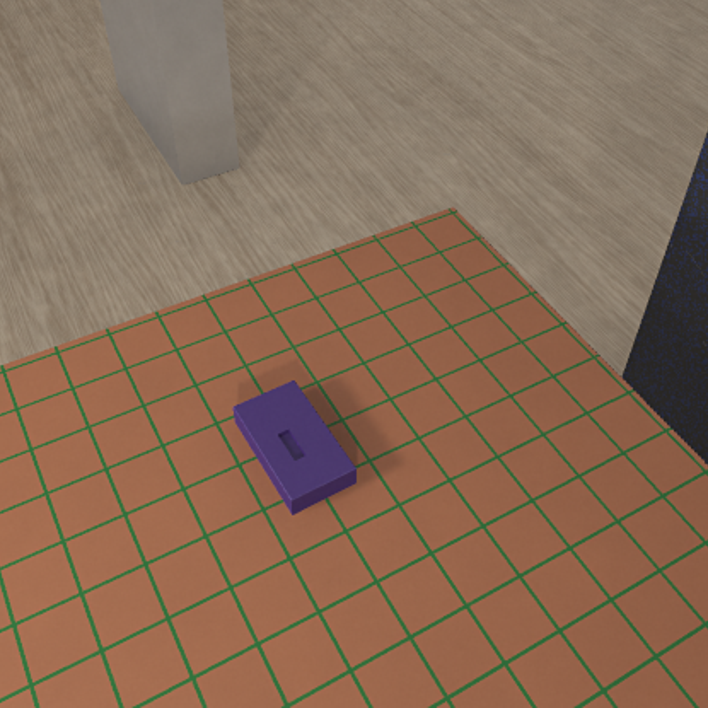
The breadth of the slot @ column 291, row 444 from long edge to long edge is 7 mm.
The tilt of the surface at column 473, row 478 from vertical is 90°.
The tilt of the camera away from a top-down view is 42°.
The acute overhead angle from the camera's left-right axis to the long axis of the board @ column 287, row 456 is 59°.
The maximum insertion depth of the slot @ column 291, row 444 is 4 mm.
